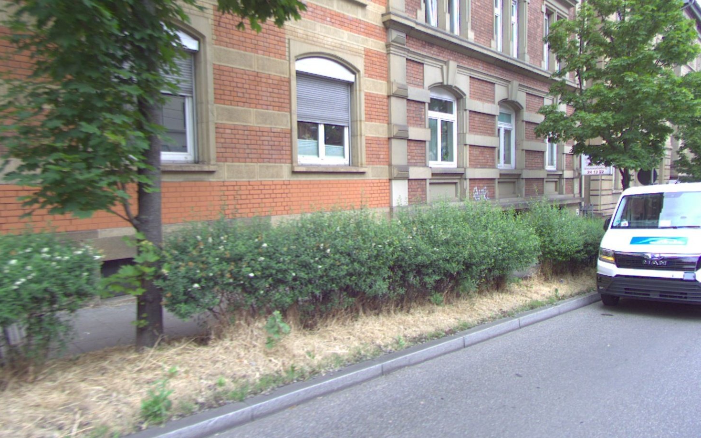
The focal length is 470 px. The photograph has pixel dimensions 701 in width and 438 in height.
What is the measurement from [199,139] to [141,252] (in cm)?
406

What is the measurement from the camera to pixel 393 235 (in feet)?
19.0

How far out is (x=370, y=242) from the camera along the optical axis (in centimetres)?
551

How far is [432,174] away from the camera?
12439 mm

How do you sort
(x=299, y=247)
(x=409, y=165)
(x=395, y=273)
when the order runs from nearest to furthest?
(x=299, y=247) → (x=395, y=273) → (x=409, y=165)

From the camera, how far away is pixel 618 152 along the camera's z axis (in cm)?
1289

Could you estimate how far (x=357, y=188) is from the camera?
10230 millimetres

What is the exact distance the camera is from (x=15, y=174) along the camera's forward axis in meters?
3.41

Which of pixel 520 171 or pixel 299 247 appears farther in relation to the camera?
pixel 520 171

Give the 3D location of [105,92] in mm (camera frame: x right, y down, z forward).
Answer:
(-1829, -909, 3431)

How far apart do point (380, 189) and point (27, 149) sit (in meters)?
7.94

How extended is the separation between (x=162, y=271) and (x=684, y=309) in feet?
28.5

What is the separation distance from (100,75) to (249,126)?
473 cm

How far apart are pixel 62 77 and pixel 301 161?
231 inches

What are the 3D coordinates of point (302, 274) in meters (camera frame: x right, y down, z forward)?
(-0.48, 0.53, 4.68)

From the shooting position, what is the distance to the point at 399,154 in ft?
36.6

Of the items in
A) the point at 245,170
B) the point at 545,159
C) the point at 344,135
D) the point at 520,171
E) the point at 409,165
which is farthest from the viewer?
the point at 545,159

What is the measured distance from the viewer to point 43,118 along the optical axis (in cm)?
348

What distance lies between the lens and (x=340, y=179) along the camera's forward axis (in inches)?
387

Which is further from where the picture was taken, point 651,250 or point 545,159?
point 545,159

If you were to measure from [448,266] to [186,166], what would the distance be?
165 inches

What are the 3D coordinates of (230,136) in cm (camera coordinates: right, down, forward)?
(-202, -133, 786)

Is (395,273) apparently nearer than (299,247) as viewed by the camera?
No
